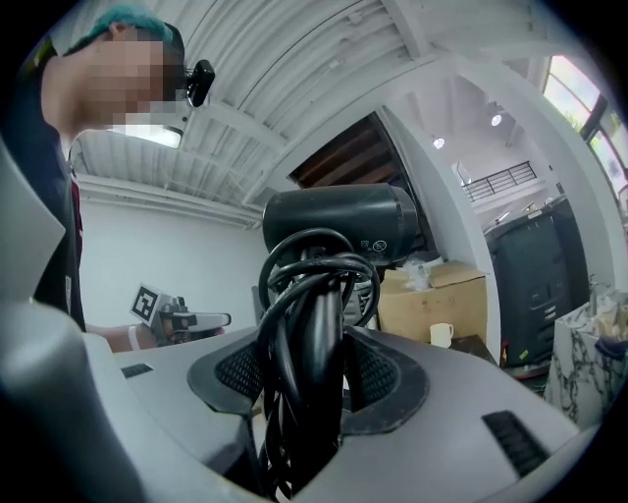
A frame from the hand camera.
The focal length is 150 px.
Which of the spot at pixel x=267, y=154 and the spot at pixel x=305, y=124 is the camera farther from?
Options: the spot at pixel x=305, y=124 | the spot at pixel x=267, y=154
the spot at pixel x=267, y=154
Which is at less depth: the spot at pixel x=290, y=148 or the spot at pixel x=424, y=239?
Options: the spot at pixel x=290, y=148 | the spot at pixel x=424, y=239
the spot at pixel x=290, y=148
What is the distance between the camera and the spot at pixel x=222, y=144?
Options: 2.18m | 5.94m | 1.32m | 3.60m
1.32m
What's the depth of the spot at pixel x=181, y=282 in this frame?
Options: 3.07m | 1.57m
1.57m
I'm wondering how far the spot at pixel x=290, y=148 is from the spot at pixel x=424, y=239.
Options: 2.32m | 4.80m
2.32m
